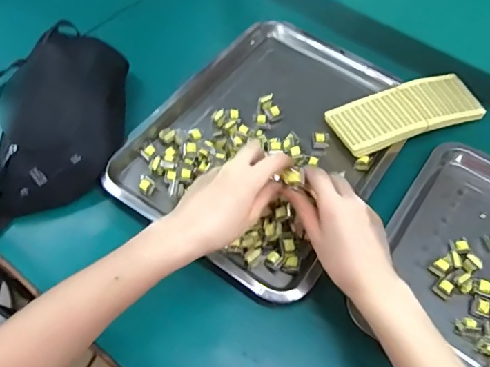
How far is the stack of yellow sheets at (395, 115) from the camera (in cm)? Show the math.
Opposite edges: (336, 134), (471, 92)
Actual span ≈ 19.0 cm
Span in pixels = √((471 - 336)² + (134 - 92)²) = 141 px
Focal length ≈ 440 px
Depth = focal length × actual span / span in pixels = 440 × 19.0 / 141 = 59.3 cm
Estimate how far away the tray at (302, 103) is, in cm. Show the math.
Opposite edges: (360, 56), (217, 266)
Actual span ≈ 33.1 cm
Span in pixels = √((360 - 217)² + (266 - 56)²) = 254 px
Depth = focal length × actual span / span in pixels = 440 × 33.1 / 254 = 57.3 cm
